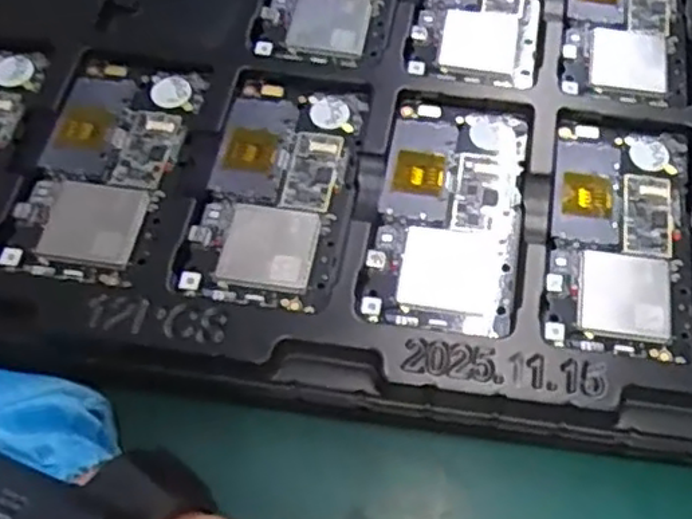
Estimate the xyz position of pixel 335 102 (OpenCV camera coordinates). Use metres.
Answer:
(-0.004, -0.081, 0.416)

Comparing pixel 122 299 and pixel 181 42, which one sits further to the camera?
pixel 181 42

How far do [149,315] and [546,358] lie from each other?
0.17 m

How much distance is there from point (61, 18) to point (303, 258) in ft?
0.65

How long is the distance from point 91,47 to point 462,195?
0.22m

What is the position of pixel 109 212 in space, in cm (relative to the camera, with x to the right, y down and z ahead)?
(-10.8, -2.2, 39.0)

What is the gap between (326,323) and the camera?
1.166 ft

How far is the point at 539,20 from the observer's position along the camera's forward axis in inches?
17.07

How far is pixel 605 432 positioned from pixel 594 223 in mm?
98

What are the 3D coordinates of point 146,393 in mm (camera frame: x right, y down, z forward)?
(-90, 61, 388)

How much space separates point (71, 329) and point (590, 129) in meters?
0.26

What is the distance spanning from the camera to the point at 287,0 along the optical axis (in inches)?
17.80

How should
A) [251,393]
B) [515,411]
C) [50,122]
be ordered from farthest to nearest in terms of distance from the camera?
[50,122] → [251,393] → [515,411]

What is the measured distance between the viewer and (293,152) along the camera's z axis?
0.40m

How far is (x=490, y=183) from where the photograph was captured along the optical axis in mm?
391

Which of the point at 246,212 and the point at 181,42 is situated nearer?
the point at 246,212

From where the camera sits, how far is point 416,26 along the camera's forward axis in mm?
437

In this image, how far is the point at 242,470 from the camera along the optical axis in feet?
1.27

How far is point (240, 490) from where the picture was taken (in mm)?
388

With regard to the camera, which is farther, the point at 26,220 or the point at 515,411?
the point at 26,220

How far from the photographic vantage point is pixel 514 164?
394 millimetres

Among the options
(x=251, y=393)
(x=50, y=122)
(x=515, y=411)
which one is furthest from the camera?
(x=50, y=122)

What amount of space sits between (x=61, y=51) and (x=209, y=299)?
17.0 centimetres
